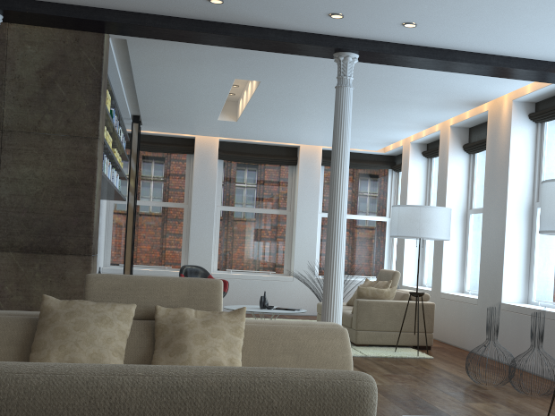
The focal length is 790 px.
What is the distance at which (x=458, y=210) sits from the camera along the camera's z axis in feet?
36.0

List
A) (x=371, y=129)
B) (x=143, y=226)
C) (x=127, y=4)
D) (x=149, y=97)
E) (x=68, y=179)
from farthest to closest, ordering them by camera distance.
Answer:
(x=143, y=226) → (x=371, y=129) → (x=149, y=97) → (x=68, y=179) → (x=127, y=4)

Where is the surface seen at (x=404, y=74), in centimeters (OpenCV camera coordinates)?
(129, -136, 811)

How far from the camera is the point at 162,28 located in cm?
667

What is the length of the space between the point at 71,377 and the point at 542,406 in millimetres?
5642

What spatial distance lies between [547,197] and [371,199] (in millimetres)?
9305

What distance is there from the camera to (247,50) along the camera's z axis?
25.0 ft

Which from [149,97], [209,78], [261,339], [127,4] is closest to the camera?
[261,339]

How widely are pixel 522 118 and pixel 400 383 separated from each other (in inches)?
145

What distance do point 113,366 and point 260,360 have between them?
11.1ft

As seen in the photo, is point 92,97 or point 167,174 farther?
point 167,174

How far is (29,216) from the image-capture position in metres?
6.87

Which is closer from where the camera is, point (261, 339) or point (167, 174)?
point (261, 339)

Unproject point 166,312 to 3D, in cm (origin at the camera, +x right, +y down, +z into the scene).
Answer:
(-63, 60, 457)

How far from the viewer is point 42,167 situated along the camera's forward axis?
22.7 feet

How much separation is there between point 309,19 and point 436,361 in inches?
162

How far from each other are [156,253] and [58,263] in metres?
7.15

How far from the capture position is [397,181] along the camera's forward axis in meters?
14.6

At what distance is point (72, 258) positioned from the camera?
6.90 meters

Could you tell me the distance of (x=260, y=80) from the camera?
8880mm

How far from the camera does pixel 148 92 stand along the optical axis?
1011 cm

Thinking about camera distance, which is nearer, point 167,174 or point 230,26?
point 230,26

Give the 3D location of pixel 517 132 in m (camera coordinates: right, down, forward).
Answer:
(2.75, -0.87, 8.96)
